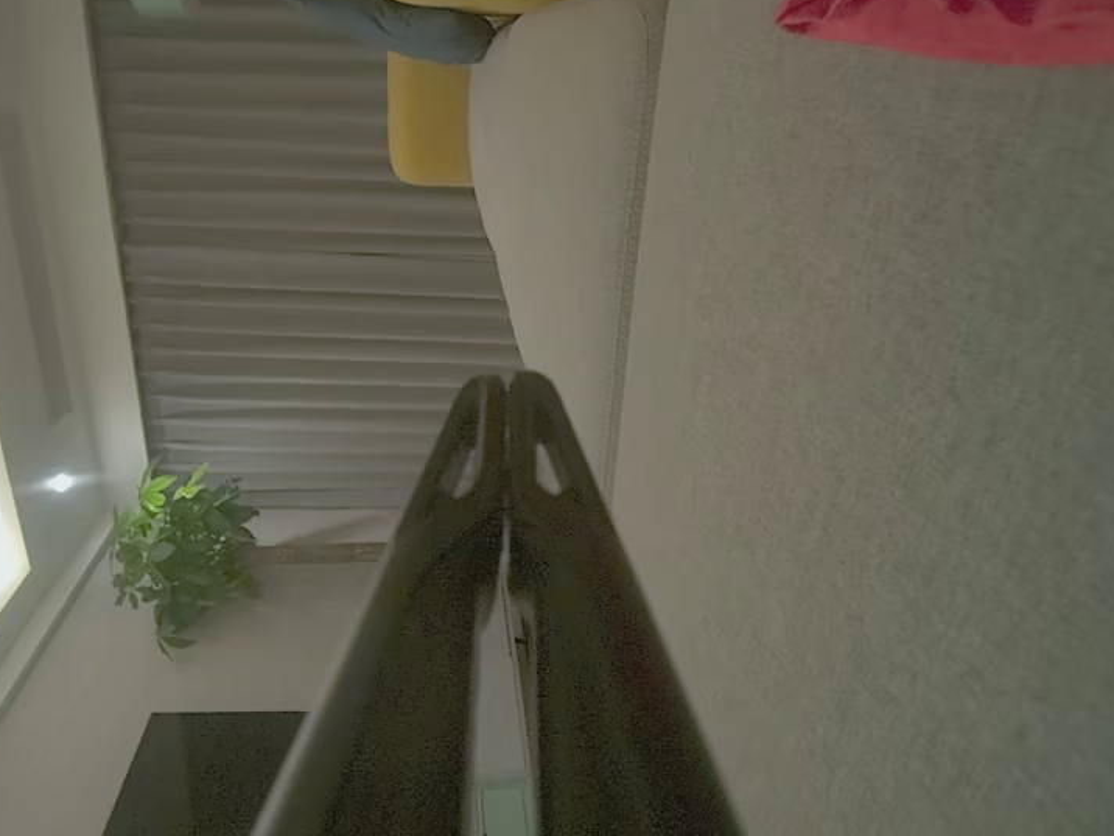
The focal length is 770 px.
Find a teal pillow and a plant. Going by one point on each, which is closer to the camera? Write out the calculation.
Teal pillow: pixel (441, 36), depth ≈ 182.1 cm
Plant: pixel (184, 542), depth ≈ 355.4 cm
Compare the depths: 182.1 < 355.4
Closer to the camera: teal pillow
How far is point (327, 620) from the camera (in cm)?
359.9
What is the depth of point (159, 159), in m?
3.733
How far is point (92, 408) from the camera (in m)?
3.969
